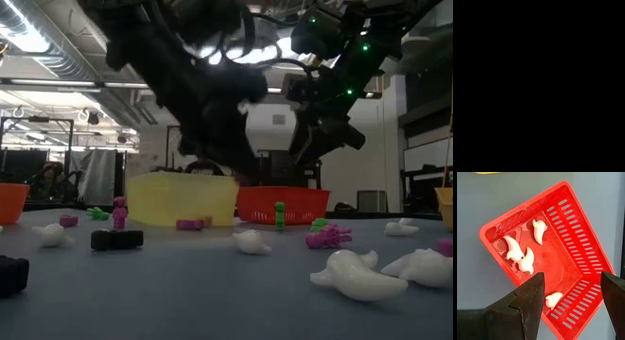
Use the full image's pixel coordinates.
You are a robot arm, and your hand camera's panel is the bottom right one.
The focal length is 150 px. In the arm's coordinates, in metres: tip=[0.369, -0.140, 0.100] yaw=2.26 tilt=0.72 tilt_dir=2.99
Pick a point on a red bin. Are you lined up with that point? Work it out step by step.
Red bin: at (553, 251)
Going straight down, the gripper lands at: (522, 277)
Gap right in the picture: about 0.046 m
Gap up in the picture: about 0.036 m
Picture right, in the arm's axes = (cos(yaw), sin(yaw)) = (cos(2.26), sin(2.26)) = (-0.636, 0.772)
Picture up, in the arm's axes = (-sin(yaw), cos(yaw)) = (-0.772, -0.636)
Move = gap right * picture right + gap up * picture up = 0.046 * (-0.636, 0.772) + 0.036 * (-0.772, -0.636) = (-0.057, 0.013) m
Target = tip + move = (0.369, -0.140) + (-0.057, 0.013) = (0.312, -0.127) m
Length of the move = sqrt((-0.057)^2 + 0.013^2) = 0.058 m
Lined up (within 0.02 m)? 0.058 >= 0.02, so no
